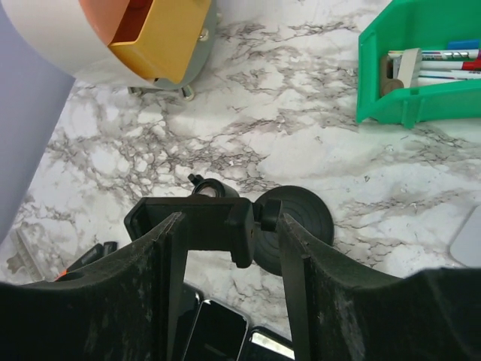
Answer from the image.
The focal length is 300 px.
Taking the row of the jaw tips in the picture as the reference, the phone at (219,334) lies below it.
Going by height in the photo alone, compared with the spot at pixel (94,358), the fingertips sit higher.
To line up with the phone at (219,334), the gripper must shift left.
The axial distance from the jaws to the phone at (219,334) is 1.0 cm.
